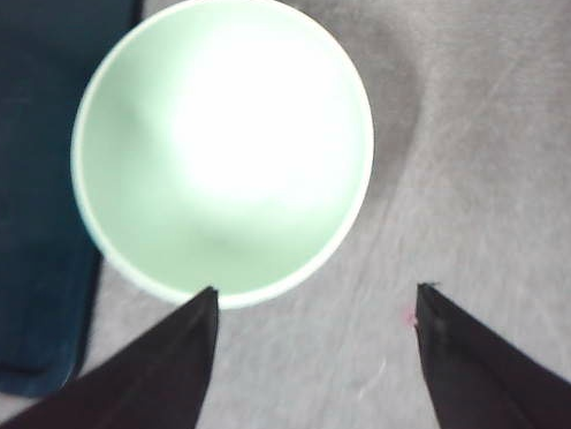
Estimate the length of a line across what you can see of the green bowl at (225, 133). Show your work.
True span: about 13.6 cm
Edges: (74, 132), (369, 167)
Span in the image = sqrt((369 - 74)^2 + (167 - 132)^2) = 297 px
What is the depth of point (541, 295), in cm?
25.1
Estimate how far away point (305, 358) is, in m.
0.27
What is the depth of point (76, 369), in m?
0.28
